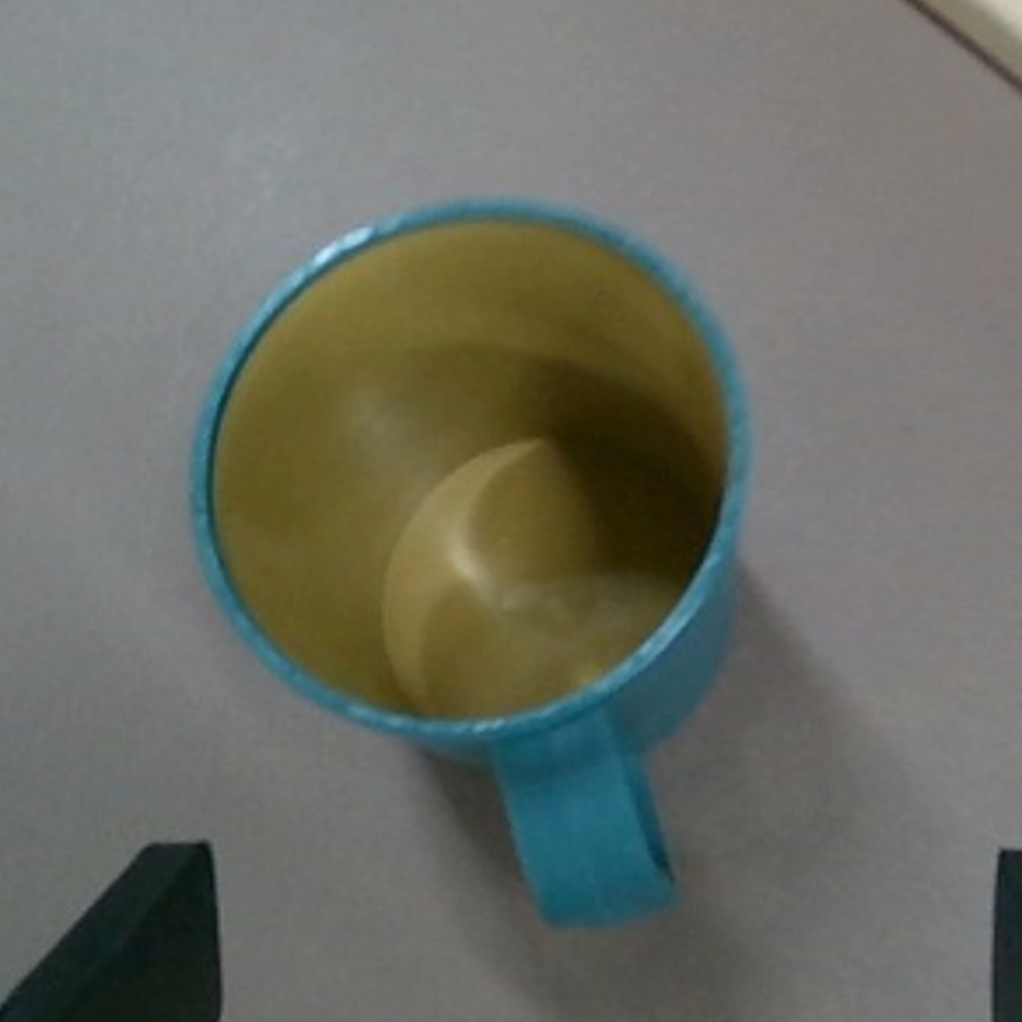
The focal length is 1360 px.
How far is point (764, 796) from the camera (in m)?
0.273
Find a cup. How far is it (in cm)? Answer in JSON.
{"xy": [474, 439], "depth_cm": 29.1}
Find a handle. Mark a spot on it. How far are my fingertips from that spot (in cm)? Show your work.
Where the fingertips would meet: pixel (605, 930), depth ≈ 16.4 cm
Handle: pixel (575, 785), depth ≈ 19.5 cm
Ahead = object depth - fingertip depth = 19.5 - 16.4 = 3.1 cm
Right of the fingertips ≈ -0.6 cm
Down from the fingertips ≈ -0.9 cm
Total distance = √(ahead² + right² + down²) = √(3.1² + (-0.6)² + (-0.9)²) = 3.3 cm
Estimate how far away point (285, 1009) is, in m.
0.262
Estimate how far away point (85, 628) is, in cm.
29.1
